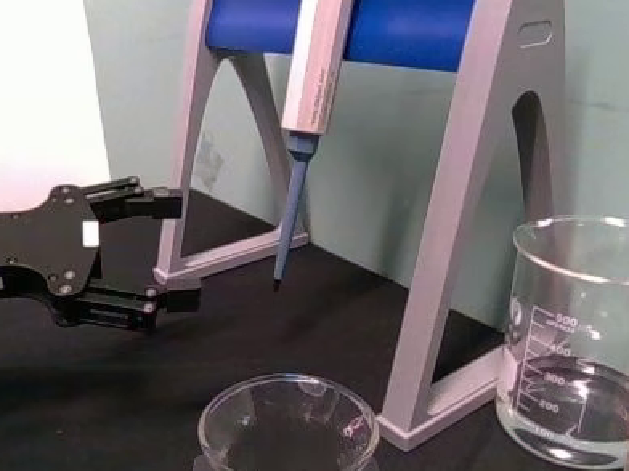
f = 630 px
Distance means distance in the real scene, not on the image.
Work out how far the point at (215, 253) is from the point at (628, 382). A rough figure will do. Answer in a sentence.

The actual distance between the point at (215, 253) and the point at (628, 382) is close to 15 in.

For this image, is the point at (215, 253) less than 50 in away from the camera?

yes

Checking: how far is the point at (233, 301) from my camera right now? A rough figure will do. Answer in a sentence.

From where the picture was taken, the point at (233, 301) is about 21 in away.

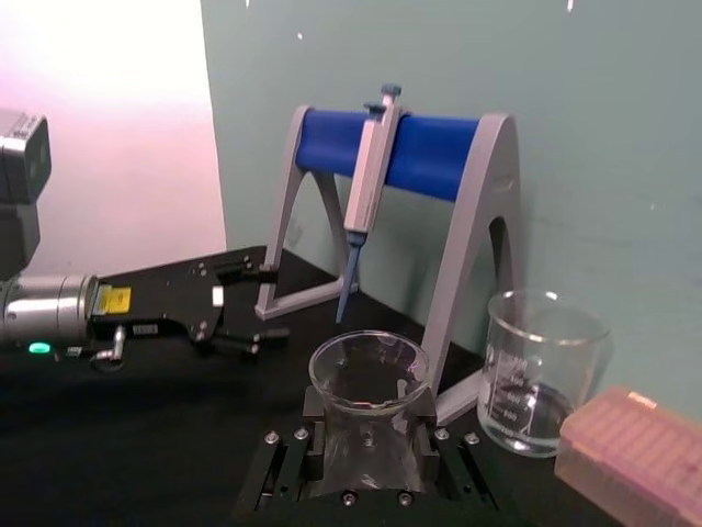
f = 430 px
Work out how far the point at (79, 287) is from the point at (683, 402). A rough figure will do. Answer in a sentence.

The actual distance between the point at (79, 287) and the point at (683, 402) is close to 19 in.

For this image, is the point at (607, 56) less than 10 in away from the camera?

no

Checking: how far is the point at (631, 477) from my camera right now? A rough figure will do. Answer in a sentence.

From where the picture was taken, the point at (631, 477) is about 12 in away.

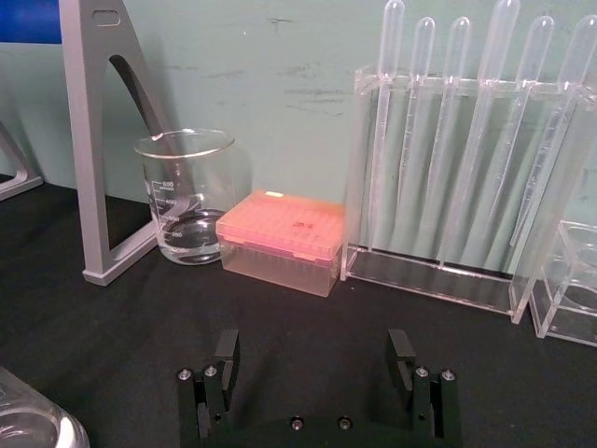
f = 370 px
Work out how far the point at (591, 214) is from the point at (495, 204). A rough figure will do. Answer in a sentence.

The actual distance between the point at (591, 214) and the point at (495, 204) is close to 3 in.

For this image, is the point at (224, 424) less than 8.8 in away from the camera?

yes

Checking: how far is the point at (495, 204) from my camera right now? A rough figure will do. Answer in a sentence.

From where the picture was taken, the point at (495, 204) is about 13 in away.

